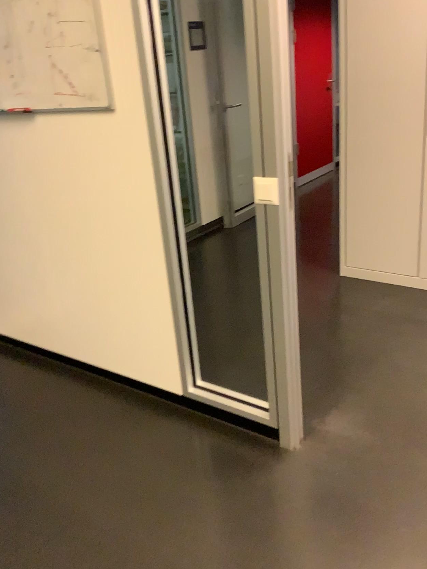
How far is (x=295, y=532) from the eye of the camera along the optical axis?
1763 millimetres

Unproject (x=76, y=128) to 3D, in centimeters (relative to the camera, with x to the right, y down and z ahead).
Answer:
(-55, -63, 220)

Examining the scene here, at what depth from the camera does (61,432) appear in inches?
92.7

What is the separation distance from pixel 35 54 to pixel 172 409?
61.8 inches

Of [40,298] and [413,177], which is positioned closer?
[40,298]

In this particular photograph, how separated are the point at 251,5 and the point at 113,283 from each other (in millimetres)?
1258

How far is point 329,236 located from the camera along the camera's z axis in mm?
4469

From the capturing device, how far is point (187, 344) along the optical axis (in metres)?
2.35

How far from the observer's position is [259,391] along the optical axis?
2426 mm

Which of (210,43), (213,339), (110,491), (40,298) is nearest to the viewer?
(110,491)

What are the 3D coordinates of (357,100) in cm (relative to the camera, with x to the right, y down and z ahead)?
(83, -107, 315)

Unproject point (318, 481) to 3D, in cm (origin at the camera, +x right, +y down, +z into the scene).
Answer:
(37, 69, 196)

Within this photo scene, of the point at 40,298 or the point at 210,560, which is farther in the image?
the point at 40,298

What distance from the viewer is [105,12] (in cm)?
187

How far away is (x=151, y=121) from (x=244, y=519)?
1.42 metres

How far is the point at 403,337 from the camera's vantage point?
2.84 metres

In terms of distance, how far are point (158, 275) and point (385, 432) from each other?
108 centimetres

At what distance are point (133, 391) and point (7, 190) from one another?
1.15 meters

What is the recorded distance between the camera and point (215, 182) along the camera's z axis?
16.0 ft

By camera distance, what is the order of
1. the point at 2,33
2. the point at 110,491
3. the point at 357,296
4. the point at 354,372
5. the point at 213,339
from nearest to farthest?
the point at 110,491 → the point at 2,33 → the point at 354,372 → the point at 213,339 → the point at 357,296

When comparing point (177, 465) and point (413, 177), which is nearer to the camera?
point (177, 465)

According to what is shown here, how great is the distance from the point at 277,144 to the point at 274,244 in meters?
0.33

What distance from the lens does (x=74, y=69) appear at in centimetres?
202
